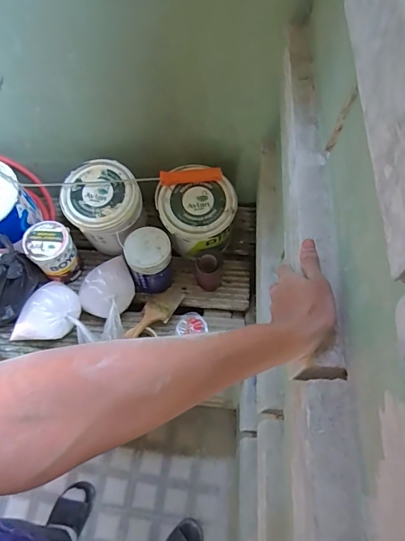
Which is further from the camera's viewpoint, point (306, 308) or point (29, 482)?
point (306, 308)

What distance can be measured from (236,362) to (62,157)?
868 millimetres

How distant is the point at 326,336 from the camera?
1.400 feet

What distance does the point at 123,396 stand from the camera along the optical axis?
28.3 cm

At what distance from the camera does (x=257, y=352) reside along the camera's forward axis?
0.362 meters

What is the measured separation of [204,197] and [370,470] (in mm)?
696

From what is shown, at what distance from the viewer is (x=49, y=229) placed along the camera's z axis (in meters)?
0.965

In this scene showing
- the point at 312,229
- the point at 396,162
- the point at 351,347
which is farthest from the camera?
the point at 312,229

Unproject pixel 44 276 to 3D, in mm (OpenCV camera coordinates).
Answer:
(-403, 15, 1026)

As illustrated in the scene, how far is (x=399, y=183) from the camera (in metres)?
0.236

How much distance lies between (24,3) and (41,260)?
0.505 m

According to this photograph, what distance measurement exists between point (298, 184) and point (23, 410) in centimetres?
42.1

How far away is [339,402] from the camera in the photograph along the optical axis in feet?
1.324

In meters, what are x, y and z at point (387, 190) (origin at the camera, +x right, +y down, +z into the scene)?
(0.115, -0.050, 0.250)

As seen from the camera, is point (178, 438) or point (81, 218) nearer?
point (81, 218)

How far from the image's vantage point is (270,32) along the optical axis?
2.376 ft

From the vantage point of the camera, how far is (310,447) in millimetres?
390

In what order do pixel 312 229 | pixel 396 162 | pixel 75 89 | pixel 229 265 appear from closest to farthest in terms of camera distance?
pixel 396 162
pixel 312 229
pixel 75 89
pixel 229 265

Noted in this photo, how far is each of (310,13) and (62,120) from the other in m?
0.584

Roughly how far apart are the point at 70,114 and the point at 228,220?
44.0cm

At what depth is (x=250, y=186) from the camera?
108.8 cm

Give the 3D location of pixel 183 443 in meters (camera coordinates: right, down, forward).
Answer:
(-0.068, 0.632, 1.465)

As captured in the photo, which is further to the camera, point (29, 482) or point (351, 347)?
point (351, 347)
